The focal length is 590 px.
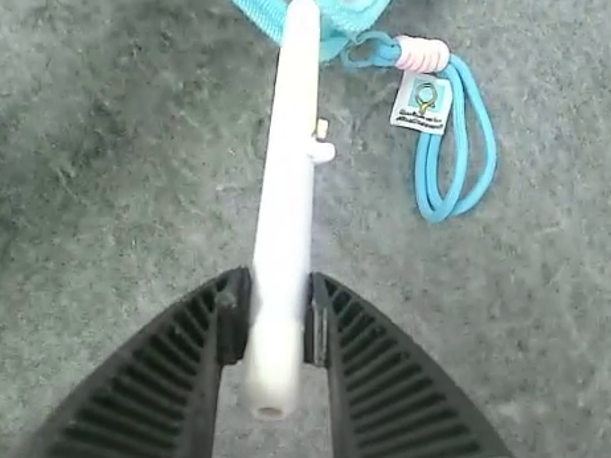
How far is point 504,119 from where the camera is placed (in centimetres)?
32.2

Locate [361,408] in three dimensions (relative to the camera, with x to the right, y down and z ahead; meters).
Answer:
(0.009, 0.028, 0.096)

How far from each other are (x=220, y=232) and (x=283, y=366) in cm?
17.0

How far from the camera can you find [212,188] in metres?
0.293

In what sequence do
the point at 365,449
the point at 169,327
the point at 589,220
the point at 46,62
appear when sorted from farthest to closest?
the point at 589,220, the point at 46,62, the point at 169,327, the point at 365,449

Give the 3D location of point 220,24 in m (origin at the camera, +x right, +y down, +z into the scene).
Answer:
(-0.043, -0.103, 0.298)

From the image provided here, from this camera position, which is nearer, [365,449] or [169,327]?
[365,449]

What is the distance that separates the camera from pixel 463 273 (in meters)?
0.312

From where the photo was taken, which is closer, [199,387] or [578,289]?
[199,387]

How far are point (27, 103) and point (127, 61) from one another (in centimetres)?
5.0

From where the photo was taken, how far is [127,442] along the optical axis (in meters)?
0.087

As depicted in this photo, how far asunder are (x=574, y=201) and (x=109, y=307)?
0.816 feet

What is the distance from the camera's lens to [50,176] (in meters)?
0.282

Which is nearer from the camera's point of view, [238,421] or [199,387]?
[199,387]

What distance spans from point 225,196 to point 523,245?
0.160 meters

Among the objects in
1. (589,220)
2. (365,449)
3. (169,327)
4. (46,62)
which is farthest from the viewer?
(589,220)

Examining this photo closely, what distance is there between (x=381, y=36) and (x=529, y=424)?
0.212 m

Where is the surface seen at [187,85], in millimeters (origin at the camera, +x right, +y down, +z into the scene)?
(-59, -71, 294)

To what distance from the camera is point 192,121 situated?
29.3 cm

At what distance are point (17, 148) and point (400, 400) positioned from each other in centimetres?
24.5

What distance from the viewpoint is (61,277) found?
28.1cm

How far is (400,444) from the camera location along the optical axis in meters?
0.088

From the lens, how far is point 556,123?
1.072 feet
